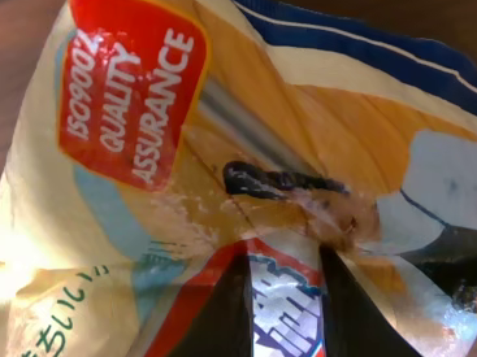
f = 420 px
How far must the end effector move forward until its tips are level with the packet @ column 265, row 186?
0.9 centimeters
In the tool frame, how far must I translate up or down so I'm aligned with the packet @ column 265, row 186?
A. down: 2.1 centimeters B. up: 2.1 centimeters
B.
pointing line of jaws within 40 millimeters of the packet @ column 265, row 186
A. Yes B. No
A.
